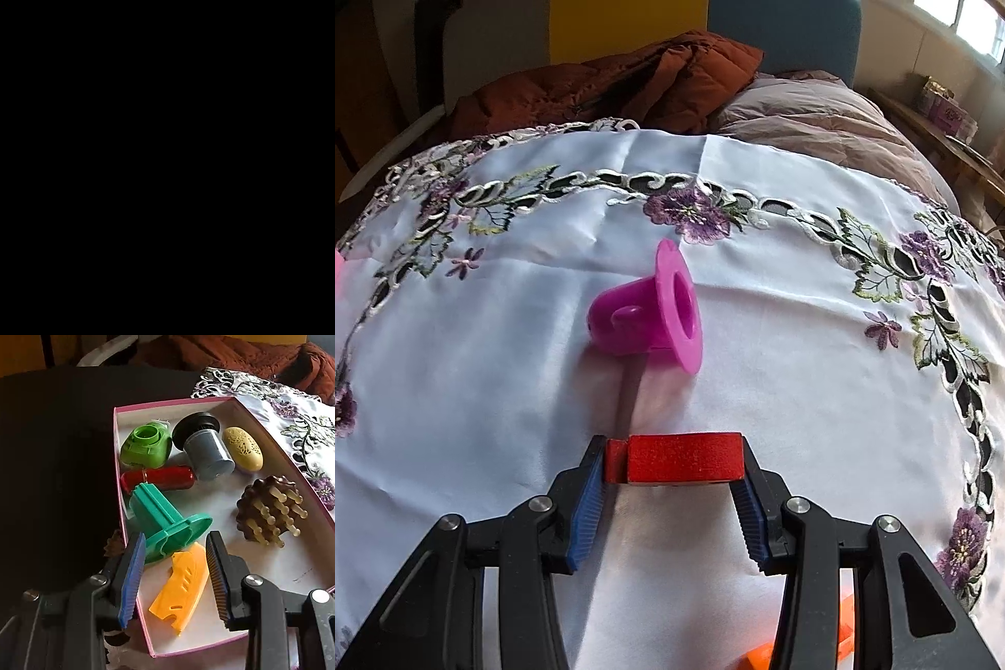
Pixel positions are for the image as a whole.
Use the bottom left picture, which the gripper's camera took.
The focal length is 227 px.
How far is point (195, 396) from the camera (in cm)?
39.6
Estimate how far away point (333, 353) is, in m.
0.74
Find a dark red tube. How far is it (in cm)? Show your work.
Pixel: (160, 477)
Edge pixels: (120, 484), (194, 475)
Apparent size = √((194 − 120)² + (484 − 475)²) = 75 px
Actual size ≈ 7.3 cm
Distance = focal length × actual size ÷ apparent size = 227 × 7.3 ÷ 75 = 22.1 cm
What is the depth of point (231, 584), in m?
0.07
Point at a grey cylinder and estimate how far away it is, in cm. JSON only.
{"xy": [206, 450], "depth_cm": 22.9}
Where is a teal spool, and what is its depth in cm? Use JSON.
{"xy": [167, 521], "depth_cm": 17.2}
